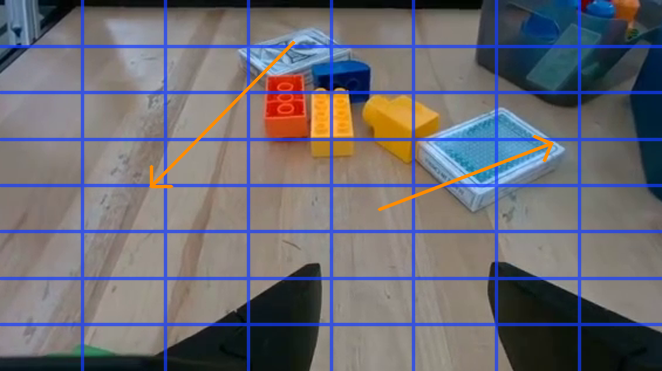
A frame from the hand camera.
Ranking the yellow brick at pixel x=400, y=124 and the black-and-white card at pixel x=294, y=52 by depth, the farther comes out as the black-and-white card.
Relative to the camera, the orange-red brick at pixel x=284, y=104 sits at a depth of 30.3 centimeters.
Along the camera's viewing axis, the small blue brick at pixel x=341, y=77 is 32.5 centimeters out.
